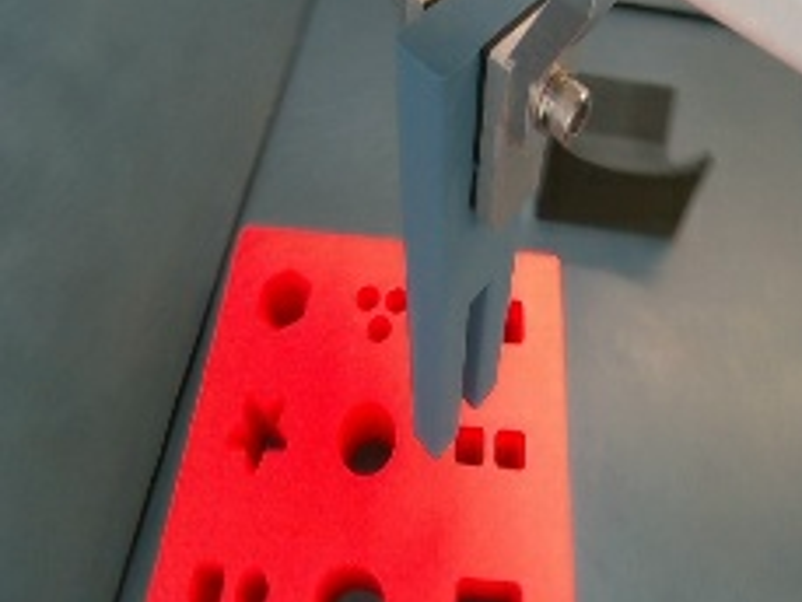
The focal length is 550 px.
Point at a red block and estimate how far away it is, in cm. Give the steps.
Position in the image: (316, 558)
Edges: (183, 472), (565, 472)
Apparent span = 565 - 183 = 382 px
True span ≈ 22.4 cm
Distance = focal length · true span / apparent span = 550 · 22.4 / 382 = 32.3 cm
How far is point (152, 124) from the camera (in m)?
0.403
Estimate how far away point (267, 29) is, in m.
0.522
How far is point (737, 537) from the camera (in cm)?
36.0
